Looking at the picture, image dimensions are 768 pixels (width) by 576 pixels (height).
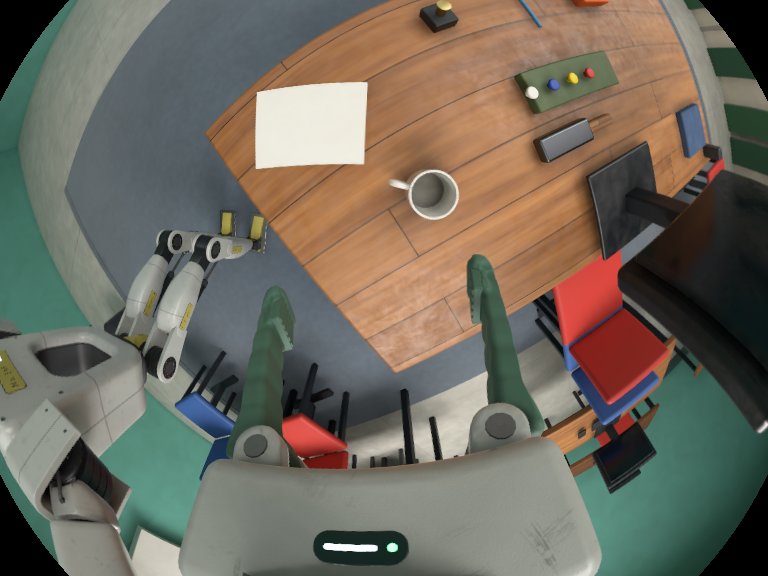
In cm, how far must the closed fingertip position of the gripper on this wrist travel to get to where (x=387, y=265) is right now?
41.6

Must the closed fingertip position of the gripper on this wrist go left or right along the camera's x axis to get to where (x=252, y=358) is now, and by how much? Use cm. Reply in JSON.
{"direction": "left", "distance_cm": 5.9}

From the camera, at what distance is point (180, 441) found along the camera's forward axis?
6.918 feet

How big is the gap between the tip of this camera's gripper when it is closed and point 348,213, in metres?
0.396

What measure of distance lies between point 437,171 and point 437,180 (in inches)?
3.73

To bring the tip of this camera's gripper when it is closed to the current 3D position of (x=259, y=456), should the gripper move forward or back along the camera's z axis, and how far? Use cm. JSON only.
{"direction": "back", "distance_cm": 11.5}

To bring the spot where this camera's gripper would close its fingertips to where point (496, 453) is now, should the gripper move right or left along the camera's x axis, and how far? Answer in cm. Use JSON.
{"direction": "right", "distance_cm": 3.1}

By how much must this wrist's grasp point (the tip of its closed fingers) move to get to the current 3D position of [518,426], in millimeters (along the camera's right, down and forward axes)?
(44, 38, -117)

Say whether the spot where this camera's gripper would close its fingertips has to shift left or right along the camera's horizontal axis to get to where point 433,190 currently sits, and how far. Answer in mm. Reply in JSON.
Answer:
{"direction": "right", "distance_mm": 109}

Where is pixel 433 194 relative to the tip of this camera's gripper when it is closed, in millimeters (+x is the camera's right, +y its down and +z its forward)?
(109, -197, 332)

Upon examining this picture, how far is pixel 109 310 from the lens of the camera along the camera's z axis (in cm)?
152.1

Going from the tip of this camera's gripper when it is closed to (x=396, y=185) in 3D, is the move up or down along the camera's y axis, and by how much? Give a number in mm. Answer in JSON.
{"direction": "up", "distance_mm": 182}

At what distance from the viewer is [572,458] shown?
2.381 m

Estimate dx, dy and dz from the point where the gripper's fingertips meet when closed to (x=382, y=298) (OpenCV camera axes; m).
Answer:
(0.001, 0.024, 0.452)

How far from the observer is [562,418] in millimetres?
2302

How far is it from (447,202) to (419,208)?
5.9cm

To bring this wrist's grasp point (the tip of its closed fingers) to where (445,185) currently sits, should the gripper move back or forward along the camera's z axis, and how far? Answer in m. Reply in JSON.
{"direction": "forward", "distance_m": 0.305}

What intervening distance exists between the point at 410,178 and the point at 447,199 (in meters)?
0.083

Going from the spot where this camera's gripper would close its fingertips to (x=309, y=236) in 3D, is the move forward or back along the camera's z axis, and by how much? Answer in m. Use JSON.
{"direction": "forward", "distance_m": 0.376}

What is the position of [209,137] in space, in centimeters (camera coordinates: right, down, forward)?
(-40.5, -34.9, 42.8)
